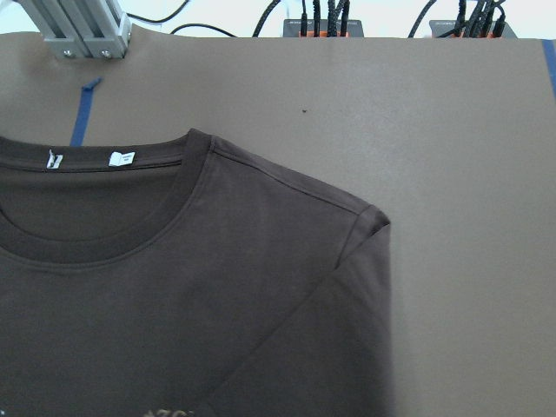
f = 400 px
Q: Report the depth value at pixel (29, 219).
1) 0.305 m 2) 0.454 m
A: 1
Q: From pixel (195, 128), how far is pixel (64, 353)?
1) 0.129 m 2) 0.192 m 3) 0.086 m
A: 2
Q: From where this photo was taken, how far away is pixel (186, 29)?
1) 0.507 m 2) 0.285 m
A: 1
Q: How far back from the lens is pixel (397, 339)?
1) 0.072 m 2) 0.271 m 3) 0.526 m 4) 0.140 m
A: 2
